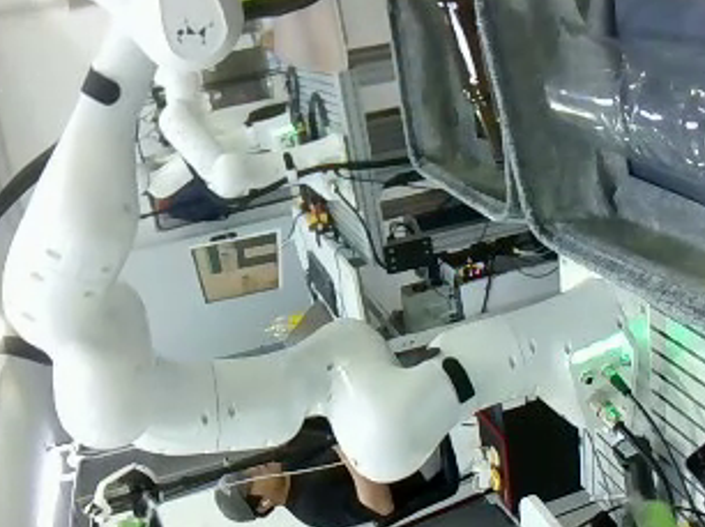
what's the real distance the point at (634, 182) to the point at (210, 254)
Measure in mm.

roughly 4028 millimetres

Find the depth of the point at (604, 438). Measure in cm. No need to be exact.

It's about 105 centimetres away.

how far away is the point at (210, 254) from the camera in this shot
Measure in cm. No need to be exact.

The point at (210, 254) sits about 455 centimetres away.

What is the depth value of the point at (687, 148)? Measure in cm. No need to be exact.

Roughly 57 centimetres.

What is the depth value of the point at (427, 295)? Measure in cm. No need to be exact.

That's 256 centimetres.

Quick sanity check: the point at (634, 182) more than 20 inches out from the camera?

yes

